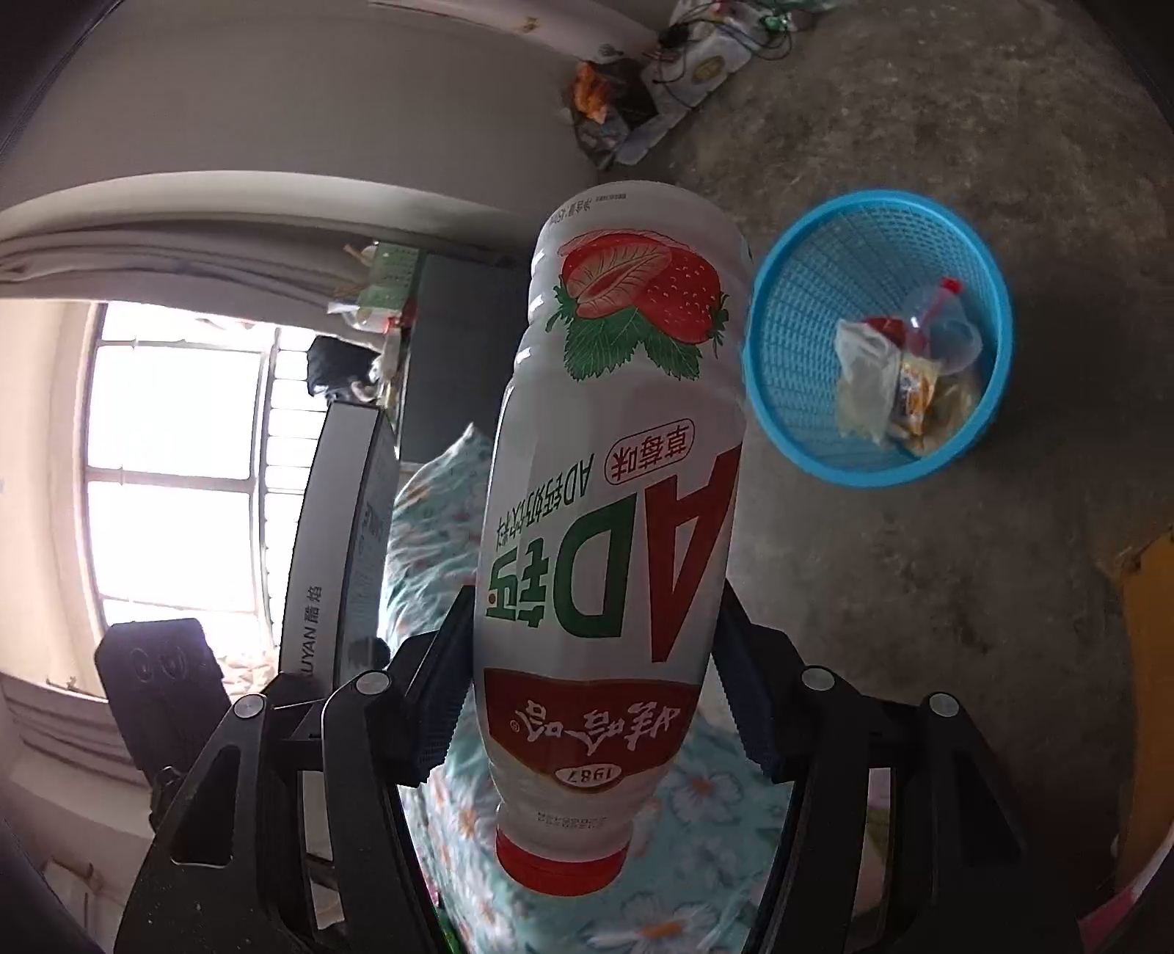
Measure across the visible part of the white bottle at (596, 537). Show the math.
Actual size: about 5.1 cm
Endpoints: (486, 522), (726, 555)
Apparent size = sqrt((726 - 486)^2 + (555 - 522)^2) = 242 px
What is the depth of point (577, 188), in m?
1.06
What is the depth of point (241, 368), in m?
1.88
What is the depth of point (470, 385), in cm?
111.4
